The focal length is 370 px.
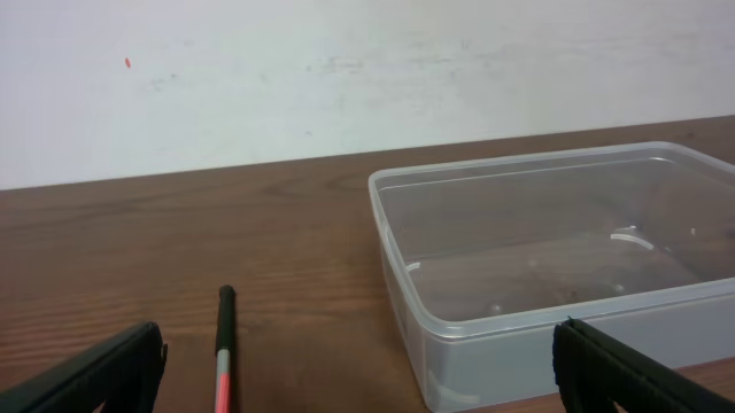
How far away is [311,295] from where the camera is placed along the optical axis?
34.5 centimetres

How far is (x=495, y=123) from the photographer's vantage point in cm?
62.2

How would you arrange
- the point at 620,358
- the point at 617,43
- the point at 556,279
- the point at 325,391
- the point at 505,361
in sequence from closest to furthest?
the point at 620,358, the point at 505,361, the point at 325,391, the point at 556,279, the point at 617,43

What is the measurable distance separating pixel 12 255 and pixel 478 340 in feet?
1.667

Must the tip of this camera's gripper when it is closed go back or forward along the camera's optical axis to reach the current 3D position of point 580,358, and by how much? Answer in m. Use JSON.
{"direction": "back", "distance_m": 0.017}

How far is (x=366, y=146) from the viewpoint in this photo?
608 millimetres

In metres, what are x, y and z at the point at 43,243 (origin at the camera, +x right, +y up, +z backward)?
(-0.383, -0.043, -0.431)

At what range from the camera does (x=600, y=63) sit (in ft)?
1.960

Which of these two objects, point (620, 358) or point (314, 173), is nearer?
point (620, 358)

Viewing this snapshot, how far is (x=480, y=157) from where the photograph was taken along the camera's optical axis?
593 millimetres

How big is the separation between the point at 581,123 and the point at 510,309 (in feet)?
1.538

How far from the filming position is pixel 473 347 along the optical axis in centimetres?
19.3

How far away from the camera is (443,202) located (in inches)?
14.15

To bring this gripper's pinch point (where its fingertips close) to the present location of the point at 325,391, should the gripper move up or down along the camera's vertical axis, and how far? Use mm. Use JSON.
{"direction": "down", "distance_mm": 97}

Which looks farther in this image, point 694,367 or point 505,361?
point 694,367

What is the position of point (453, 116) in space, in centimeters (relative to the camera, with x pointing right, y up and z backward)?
(13.4, 14.7, -60.4)

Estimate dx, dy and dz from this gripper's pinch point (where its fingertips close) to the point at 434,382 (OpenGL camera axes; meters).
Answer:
(0.040, -0.072, -0.129)

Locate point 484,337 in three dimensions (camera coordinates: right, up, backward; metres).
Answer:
(0.058, -0.067, -0.190)

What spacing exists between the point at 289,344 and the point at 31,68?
519 millimetres

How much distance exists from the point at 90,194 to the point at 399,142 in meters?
0.466

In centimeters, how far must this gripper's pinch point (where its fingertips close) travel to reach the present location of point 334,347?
21.6

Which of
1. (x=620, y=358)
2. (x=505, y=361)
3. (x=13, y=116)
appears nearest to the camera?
(x=620, y=358)

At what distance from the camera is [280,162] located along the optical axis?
603mm

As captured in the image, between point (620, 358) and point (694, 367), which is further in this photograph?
point (694, 367)

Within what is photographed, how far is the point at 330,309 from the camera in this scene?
1.083 ft

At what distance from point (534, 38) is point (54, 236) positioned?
703mm

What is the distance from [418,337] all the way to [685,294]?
0.491 ft
